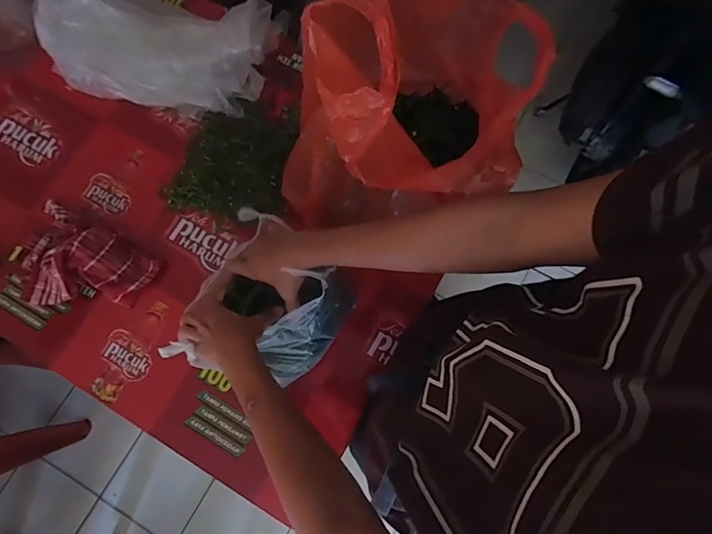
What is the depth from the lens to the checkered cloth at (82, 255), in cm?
77.5
